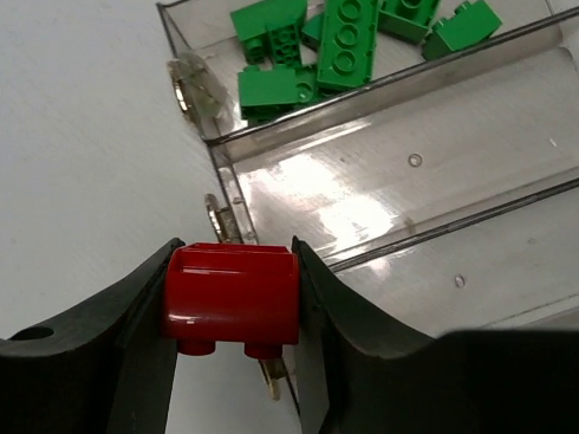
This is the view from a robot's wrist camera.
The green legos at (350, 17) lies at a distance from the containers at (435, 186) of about 11 cm.
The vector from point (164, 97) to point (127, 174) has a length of 6 cm.
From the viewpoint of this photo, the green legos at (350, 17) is 26 cm away.
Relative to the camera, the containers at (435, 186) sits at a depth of 29 cm.
